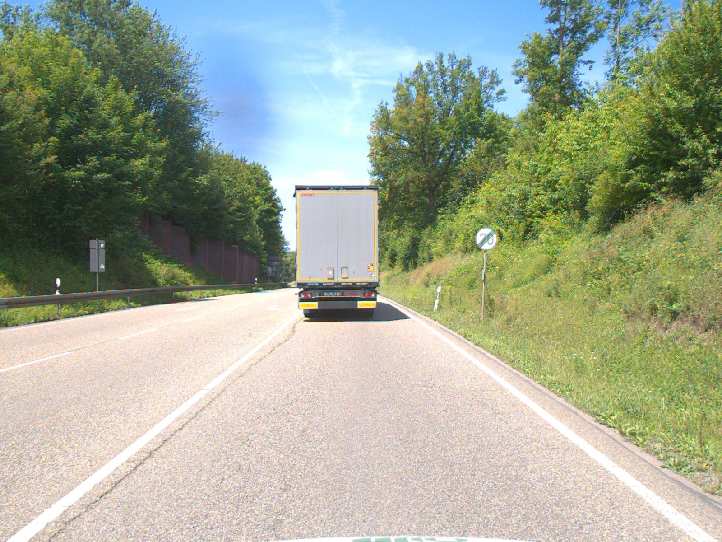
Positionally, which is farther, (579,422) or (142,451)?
(579,422)

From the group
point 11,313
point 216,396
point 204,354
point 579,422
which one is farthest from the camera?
point 11,313

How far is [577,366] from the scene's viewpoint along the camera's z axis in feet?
36.0

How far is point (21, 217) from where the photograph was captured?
3257 centimetres

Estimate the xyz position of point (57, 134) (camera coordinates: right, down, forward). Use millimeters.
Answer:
(-13890, -5935, 33451)

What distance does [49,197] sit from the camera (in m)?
34.1

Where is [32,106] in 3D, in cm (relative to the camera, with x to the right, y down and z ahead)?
(-1355, -647, 3019)

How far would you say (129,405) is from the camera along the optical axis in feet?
28.1

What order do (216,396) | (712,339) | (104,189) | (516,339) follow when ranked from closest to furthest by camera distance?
1. (216,396)
2. (712,339)
3. (516,339)
4. (104,189)

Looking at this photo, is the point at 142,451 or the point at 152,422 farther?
the point at 152,422

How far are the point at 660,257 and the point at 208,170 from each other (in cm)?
5395

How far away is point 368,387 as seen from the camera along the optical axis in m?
9.60

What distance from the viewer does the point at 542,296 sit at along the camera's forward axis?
18.1 m

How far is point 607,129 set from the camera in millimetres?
22240

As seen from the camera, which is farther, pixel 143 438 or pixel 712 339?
pixel 712 339

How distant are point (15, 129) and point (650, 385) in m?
27.8

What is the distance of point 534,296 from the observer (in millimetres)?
17462

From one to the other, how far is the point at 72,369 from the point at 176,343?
4459 millimetres

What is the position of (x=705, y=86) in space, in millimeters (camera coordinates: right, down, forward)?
(7044, -3601, 14769)

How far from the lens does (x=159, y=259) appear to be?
53.0 m

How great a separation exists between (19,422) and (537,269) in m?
16.3

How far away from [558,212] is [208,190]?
148 ft

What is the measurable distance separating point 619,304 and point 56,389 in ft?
31.2
